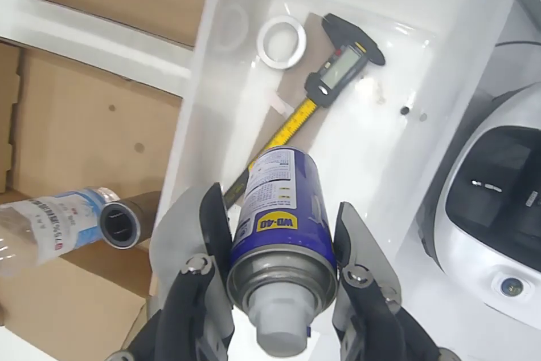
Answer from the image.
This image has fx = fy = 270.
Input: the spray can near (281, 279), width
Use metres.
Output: About 0.041 metres
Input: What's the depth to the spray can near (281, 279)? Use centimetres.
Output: About 10.0 centimetres
